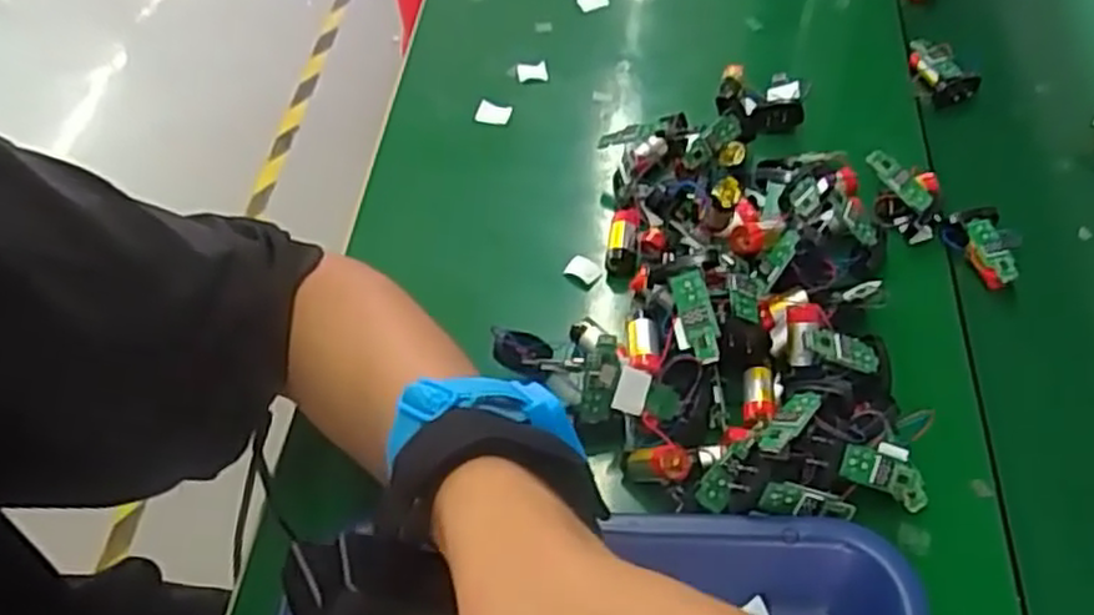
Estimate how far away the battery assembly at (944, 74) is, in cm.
56.2
